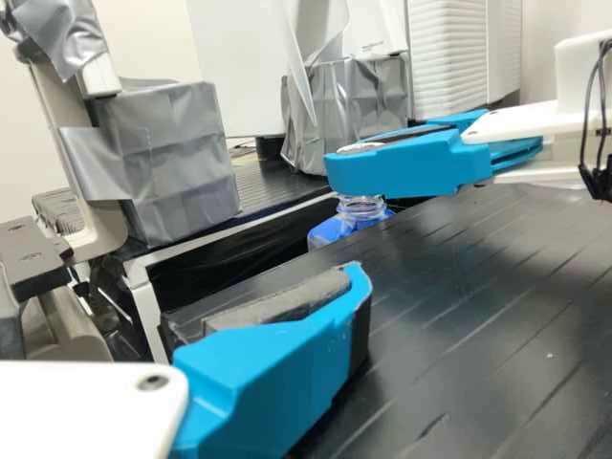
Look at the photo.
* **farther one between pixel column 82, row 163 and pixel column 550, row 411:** Pixel column 82, row 163.
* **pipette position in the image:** Not in frame.
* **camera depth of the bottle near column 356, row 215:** 32.8 cm.
